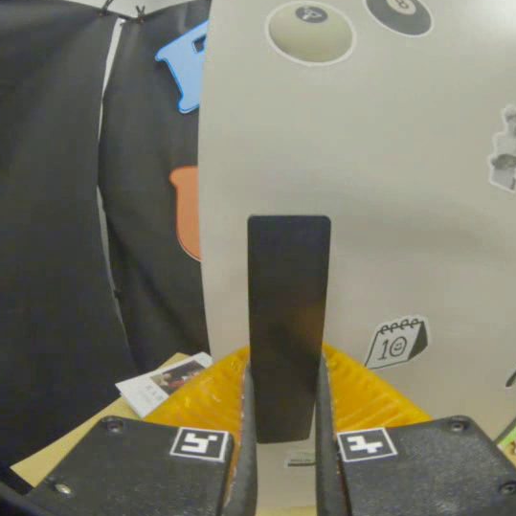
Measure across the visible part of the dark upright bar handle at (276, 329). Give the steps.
Real size ≈ 3.1 cm
Endpoints: (249, 329), (324, 329)
Apparent size = 324 − 249 = 75 px
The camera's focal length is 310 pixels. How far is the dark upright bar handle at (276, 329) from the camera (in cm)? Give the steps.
Distance from the camera = focal length × real size ÷ apparent size = 310 × 3.1 ÷ 75 = 12.8 cm
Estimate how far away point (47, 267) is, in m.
0.721
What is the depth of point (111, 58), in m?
0.819
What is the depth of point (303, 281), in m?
0.124
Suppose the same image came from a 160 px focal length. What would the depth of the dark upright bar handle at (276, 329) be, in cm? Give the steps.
Distance from the camera = focal length × real size ÷ apparent size = 160 × 3.1 ÷ 75 = 6.6 cm
